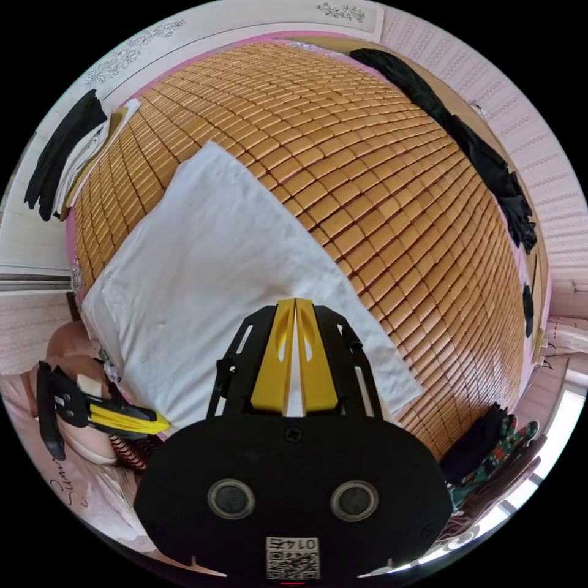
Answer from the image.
The camera sees the white short-sleeve shirt near x=214, y=269 at a depth of 18.5 centimeters.
Between the bamboo mat near x=367, y=153 and the point at x=255, y=346, the more distant from the lens is the bamboo mat near x=367, y=153.
The distance from the camera to the point at x=390, y=334 is 20.9 centimeters.
The point at x=268, y=255 is at a depth of 18.8 centimeters.
